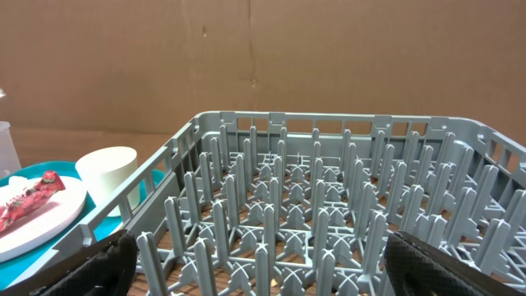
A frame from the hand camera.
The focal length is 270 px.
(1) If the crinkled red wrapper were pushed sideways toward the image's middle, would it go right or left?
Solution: Right
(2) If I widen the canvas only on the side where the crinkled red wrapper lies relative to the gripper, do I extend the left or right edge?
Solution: Left
